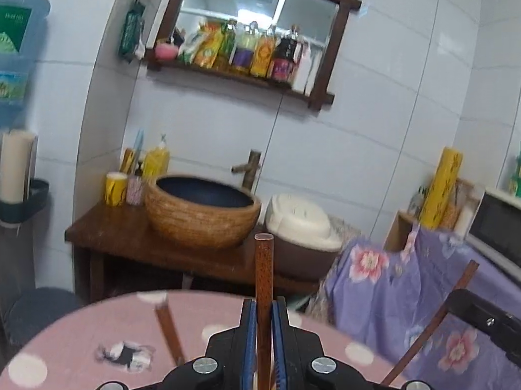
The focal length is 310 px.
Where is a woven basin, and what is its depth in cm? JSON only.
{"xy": [202, 214], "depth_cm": 82.0}
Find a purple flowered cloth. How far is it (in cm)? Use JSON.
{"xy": [417, 294], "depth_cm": 100.3}
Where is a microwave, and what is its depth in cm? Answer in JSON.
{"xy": [516, 229], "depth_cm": 77.6}
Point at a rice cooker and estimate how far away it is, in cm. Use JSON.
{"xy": [303, 227], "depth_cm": 80.9}
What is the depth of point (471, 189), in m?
1.066
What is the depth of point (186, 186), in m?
1.084
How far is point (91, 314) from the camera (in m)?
0.503
